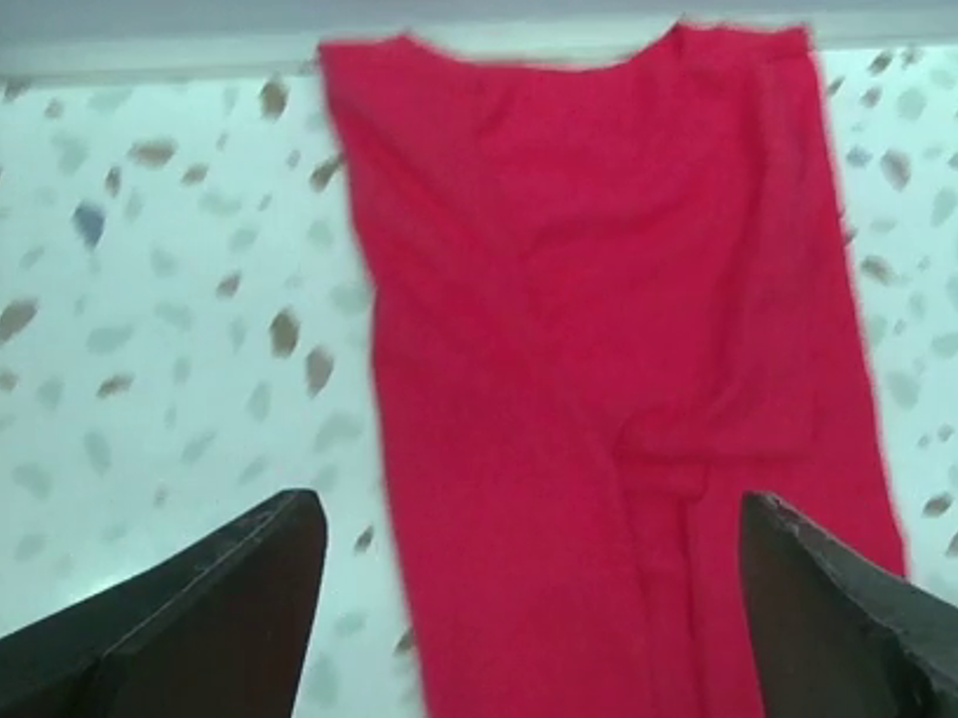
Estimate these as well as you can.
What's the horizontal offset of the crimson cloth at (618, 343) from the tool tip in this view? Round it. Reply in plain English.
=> Maybe 1 inch to the right.
